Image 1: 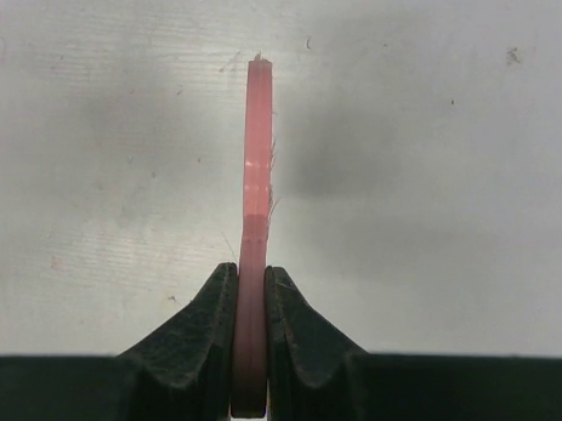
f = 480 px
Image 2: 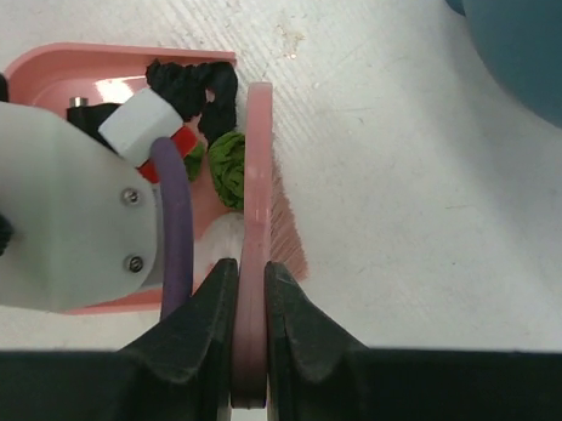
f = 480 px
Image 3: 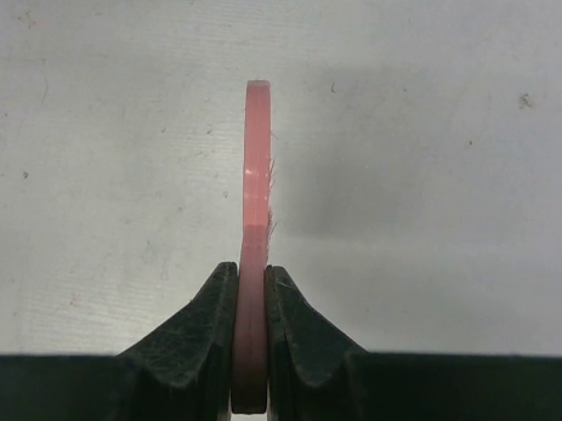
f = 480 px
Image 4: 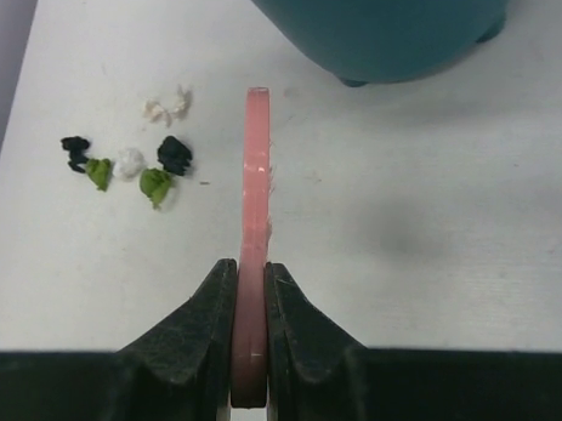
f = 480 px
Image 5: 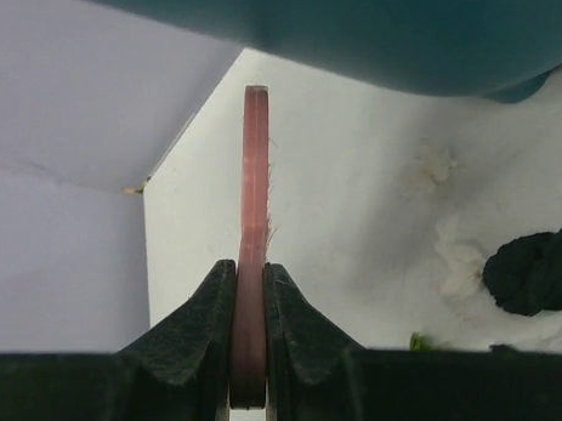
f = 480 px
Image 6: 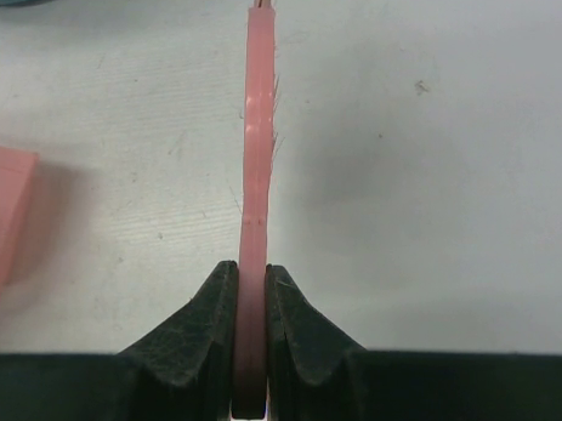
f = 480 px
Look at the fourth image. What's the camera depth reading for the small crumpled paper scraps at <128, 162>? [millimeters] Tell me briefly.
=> Estimated at 558 mm.
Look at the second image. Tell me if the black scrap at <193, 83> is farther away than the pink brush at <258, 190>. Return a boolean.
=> True
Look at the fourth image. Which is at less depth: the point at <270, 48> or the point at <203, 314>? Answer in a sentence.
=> Pretty sure it's the point at <203, 314>.
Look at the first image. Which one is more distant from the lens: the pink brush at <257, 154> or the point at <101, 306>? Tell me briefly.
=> Farther: the point at <101, 306>
